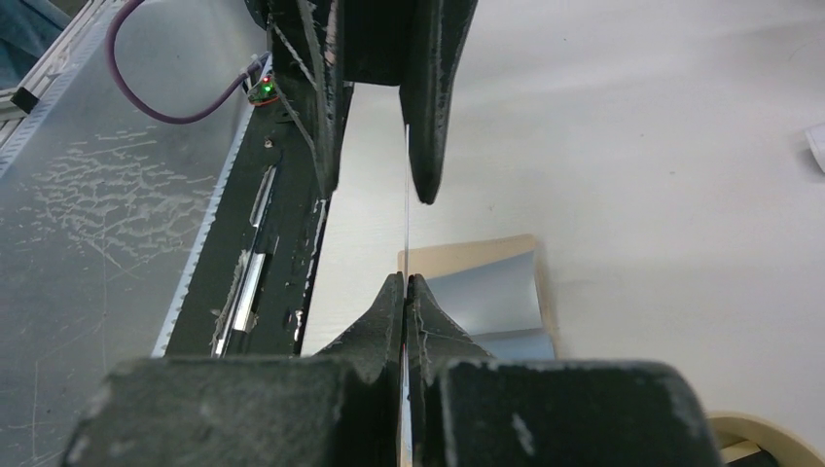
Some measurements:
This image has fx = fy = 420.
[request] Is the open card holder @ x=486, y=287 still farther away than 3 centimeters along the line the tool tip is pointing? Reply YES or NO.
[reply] YES
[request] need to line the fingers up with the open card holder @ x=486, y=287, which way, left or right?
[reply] right
